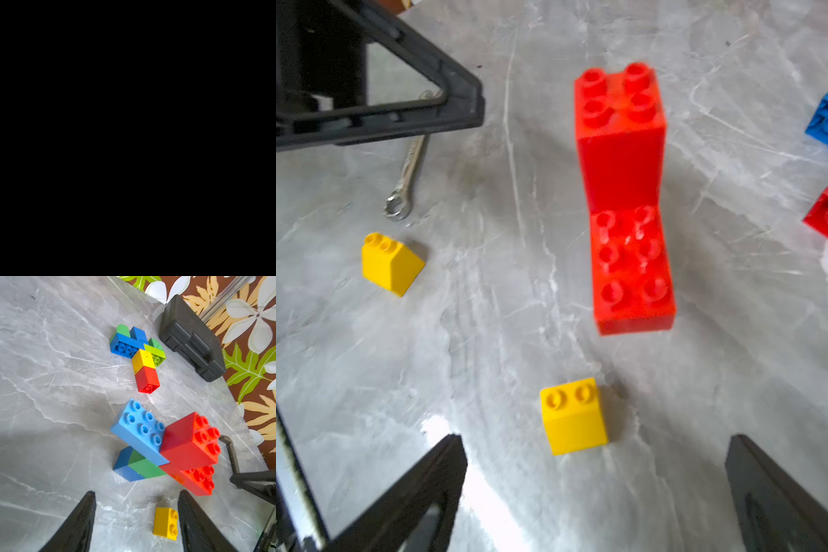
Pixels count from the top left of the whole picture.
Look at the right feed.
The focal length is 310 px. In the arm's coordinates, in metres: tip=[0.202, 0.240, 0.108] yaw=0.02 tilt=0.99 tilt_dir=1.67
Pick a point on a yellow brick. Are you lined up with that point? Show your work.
Yellow brick: pixel (573, 420)
Going straight down, the gripper lands at: (616, 459)
Offset right in the picture ≈ -0.022 m
Offset up in the picture ≈ 0.016 m
Picture right, in the arm's axes = (cos(yaw), sin(yaw)) = (cos(0.02), sin(0.02)) = (1.000, 0.020)
Picture up, in the arm's axes = (-sin(yaw), cos(yaw)) = (-0.020, 1.000)
Move = offset right * picture right + offset up * picture up = -0.022 * (1.000, 0.020) + 0.016 * (-0.020, 1.000) = (-0.022, 0.016) m
New position = tip + move = (0.202, 0.240) + (-0.022, 0.016) = (0.180, 0.256) m
Distance to move = sqrt((-0.022)^2 + 0.016^2) = 0.027 m
Lined up (within 0.02 m)? 0.027 >= 0.02, so no
